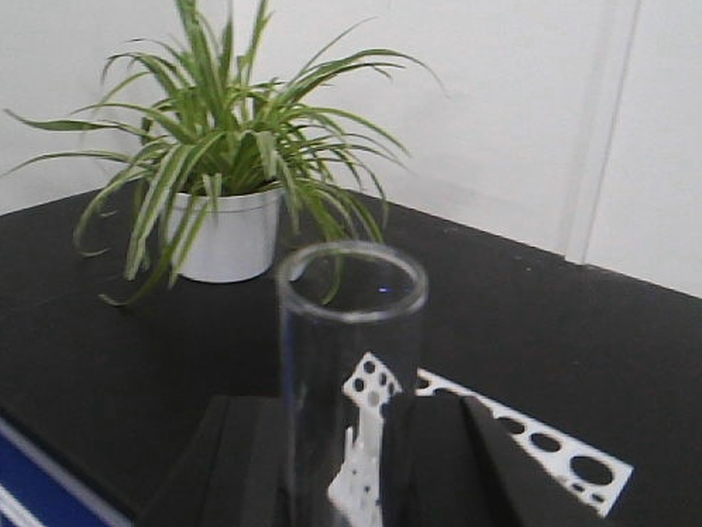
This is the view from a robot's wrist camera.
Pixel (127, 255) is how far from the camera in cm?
97.6 centimeters
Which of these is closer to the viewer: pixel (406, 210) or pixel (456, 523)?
pixel (456, 523)
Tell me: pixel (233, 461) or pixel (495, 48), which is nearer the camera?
pixel (233, 461)
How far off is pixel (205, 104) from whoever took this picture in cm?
87.8 centimeters
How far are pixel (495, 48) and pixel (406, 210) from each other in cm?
31.0 centimeters
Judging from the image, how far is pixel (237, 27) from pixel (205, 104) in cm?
52.4 centimeters
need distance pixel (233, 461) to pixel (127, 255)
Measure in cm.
92.6 centimeters
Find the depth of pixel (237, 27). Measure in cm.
133.6 centimeters
